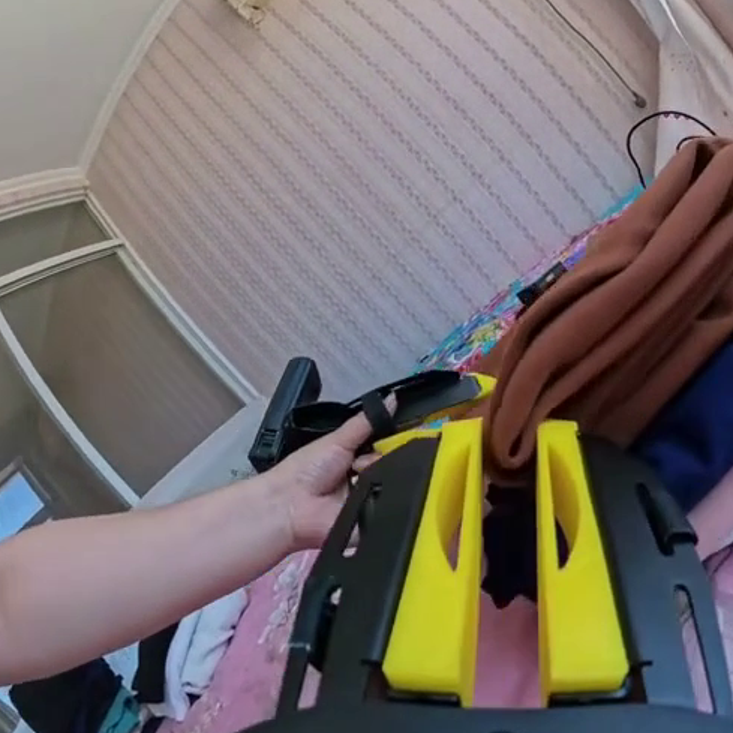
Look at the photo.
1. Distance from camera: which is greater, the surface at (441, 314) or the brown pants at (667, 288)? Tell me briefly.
Farther: the surface at (441, 314)
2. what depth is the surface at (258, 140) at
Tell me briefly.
Close to 1.78 m.
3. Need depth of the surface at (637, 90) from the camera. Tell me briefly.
Roughly 1.09 m.
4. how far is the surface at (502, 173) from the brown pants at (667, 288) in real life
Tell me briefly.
Looks like 1.54 m.
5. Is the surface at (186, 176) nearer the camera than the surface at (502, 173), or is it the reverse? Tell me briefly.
Should be the surface at (502, 173).
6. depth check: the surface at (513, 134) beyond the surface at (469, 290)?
No
